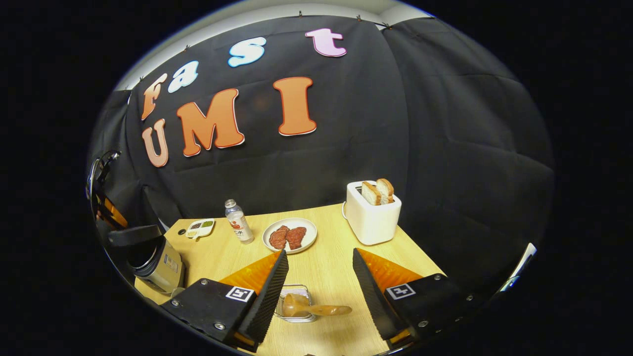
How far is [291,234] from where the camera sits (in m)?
0.53

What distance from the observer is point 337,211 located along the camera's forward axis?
0.67 m

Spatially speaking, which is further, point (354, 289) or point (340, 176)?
point (340, 176)

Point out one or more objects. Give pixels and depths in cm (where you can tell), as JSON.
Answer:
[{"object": "small wire chopstick holder", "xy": [296, 316]}, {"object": "rice cooker", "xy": [160, 264]}, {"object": "wooden spoon", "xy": [316, 310]}, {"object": "white toaster", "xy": [371, 217], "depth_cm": 39.2}, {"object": "wooden table", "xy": [326, 257], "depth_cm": 41.8}, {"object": "small bottle", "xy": [239, 221], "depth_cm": 47.5}]

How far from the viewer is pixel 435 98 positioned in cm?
45.3

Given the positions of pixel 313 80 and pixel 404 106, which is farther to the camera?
pixel 404 106

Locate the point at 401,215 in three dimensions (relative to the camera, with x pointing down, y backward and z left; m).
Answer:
(0.235, -0.848, -0.510)

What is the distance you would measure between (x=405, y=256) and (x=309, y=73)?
33.38 inches

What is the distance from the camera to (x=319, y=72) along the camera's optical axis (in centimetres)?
54.4

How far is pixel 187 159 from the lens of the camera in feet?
1.92

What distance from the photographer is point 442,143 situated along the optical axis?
1.665 ft

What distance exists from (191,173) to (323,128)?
2.289ft

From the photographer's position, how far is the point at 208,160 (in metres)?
0.61

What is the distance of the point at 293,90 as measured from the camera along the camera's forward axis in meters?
0.56

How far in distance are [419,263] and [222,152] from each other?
2.855 ft

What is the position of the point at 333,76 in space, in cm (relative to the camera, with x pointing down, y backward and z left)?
(-52.5, -55.9, -7.1)

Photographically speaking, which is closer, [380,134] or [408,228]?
[380,134]

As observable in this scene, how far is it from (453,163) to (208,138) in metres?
1.07
